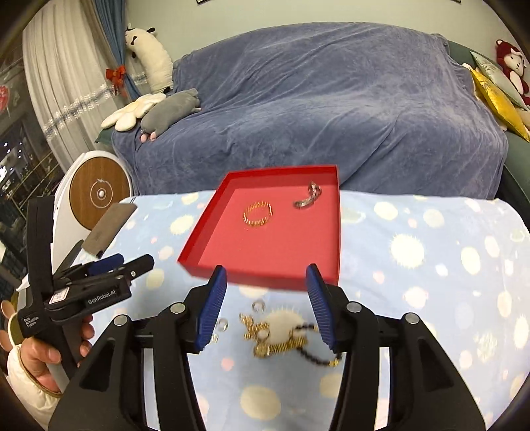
Which object is larger in real-world size, the jewelry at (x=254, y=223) or the shallow red tray at (x=271, y=255)? -> the shallow red tray
Relative to the camera, is the cloth at (x=376, y=100) closer or farther than the shallow red tray at (x=271, y=255)? -> farther
If the robot picked up the cloth at (x=376, y=100), which horizontal direction would it need to carry it to reach the jewelry? -> left
